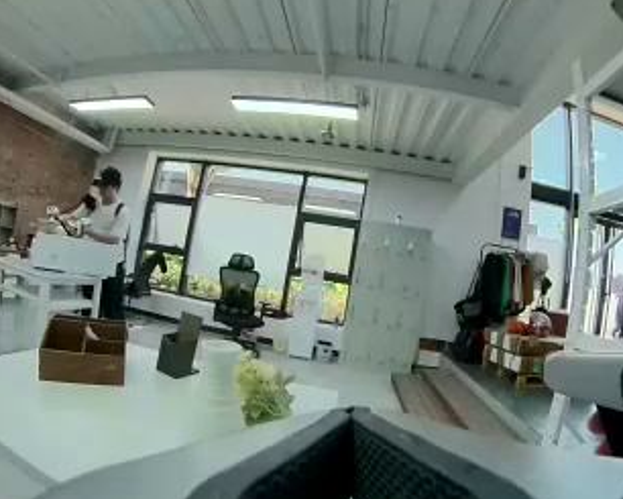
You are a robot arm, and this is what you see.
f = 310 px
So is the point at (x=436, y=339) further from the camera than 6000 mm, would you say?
Nope.
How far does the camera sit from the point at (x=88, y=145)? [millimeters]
About 4162 mm.
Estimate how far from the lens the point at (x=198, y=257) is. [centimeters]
About 446 cm.
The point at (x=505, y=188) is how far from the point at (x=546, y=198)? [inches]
About 28 in.
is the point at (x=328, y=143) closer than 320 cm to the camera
Nope.
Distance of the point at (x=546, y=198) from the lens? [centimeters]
About 379 cm.
